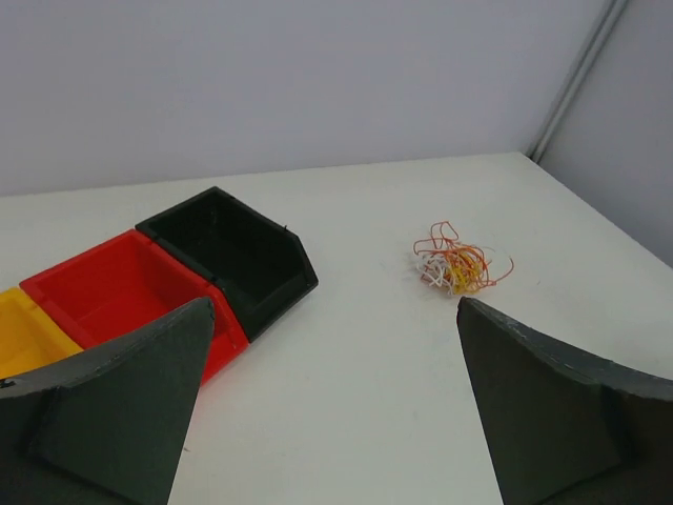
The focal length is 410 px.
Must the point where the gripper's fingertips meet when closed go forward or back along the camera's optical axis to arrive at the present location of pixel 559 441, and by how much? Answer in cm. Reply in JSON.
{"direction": "back", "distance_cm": 6.8}

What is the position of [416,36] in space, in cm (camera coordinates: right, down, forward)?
(12.4, -35.5, 65.2)

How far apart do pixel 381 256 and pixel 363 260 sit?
0.096ft

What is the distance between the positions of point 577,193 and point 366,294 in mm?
642

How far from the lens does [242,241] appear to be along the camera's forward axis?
53.3 cm

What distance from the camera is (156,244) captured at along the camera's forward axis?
17.27 inches

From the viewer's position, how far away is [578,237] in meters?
0.705

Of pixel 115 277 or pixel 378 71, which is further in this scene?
pixel 378 71

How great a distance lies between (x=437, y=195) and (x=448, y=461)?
46.1cm

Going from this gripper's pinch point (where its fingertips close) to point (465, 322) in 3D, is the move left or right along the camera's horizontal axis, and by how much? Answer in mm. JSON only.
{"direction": "right", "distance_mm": 45}

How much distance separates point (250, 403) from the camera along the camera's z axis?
0.402 meters

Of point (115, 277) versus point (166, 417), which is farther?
point (115, 277)

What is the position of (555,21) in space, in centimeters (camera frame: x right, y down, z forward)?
(39.6, -43.4, 74.5)

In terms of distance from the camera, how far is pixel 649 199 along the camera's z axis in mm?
771

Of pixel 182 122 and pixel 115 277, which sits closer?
pixel 115 277

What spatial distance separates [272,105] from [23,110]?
0.320m

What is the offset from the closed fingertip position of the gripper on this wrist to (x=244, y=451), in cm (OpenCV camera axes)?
(-8.4, 15.6, 22.0)

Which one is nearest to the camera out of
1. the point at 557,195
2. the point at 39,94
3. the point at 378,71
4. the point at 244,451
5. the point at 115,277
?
the point at 244,451

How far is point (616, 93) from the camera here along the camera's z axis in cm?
79.3

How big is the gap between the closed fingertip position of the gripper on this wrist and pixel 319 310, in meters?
0.353

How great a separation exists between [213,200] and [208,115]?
163 millimetres

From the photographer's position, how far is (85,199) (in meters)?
0.580

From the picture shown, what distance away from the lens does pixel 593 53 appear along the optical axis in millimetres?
807

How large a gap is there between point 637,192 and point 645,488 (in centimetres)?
91.4

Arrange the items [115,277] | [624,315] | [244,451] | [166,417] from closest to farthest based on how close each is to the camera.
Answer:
[166,417], [244,451], [115,277], [624,315]

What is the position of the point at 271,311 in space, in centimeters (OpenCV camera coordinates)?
(-7.3, 5.7, 45.0)

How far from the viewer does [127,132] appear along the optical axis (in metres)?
0.571
